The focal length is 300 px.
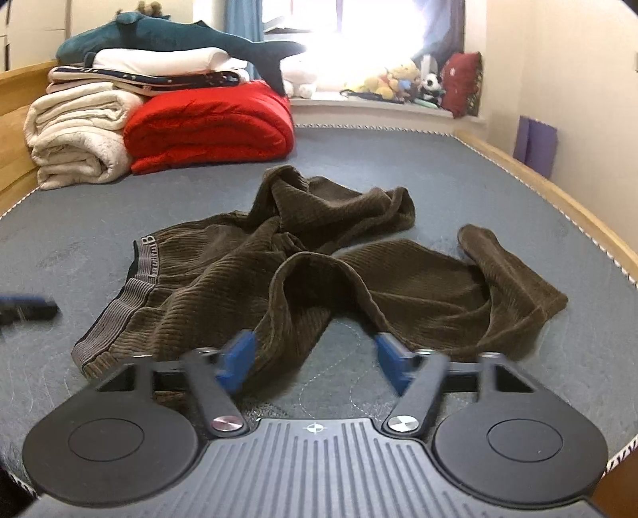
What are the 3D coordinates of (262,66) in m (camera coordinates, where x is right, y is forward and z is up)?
(-0.218, 0.915, 0.779)

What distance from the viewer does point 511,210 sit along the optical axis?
72.4cm

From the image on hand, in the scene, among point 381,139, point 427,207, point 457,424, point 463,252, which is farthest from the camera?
point 381,139

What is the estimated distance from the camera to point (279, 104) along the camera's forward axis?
0.942 m

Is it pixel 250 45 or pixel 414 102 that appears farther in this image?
pixel 414 102

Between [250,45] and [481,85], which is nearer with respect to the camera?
[250,45]

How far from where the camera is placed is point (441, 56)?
149.7 cm

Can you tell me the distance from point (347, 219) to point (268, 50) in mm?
839

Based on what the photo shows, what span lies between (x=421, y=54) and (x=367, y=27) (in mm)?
536

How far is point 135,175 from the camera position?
87.1 cm

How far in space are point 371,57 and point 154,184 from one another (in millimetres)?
1566

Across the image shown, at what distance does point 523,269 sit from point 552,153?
3.812 ft

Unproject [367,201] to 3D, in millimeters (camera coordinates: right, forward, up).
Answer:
(89, 550, 136)

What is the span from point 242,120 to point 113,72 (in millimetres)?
634

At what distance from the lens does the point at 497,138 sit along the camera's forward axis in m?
1.434

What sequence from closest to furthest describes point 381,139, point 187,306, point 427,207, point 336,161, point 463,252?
point 187,306, point 463,252, point 427,207, point 336,161, point 381,139

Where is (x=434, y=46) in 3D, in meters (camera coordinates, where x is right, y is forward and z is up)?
(0.769, 1.465, 1.526)

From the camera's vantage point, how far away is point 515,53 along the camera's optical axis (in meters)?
1.103

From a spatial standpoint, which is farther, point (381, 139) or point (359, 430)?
point (381, 139)

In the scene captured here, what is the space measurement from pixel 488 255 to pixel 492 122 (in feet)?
4.848

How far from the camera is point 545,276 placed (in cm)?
48.1

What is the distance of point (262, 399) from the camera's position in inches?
11.53

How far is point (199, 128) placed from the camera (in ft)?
2.633
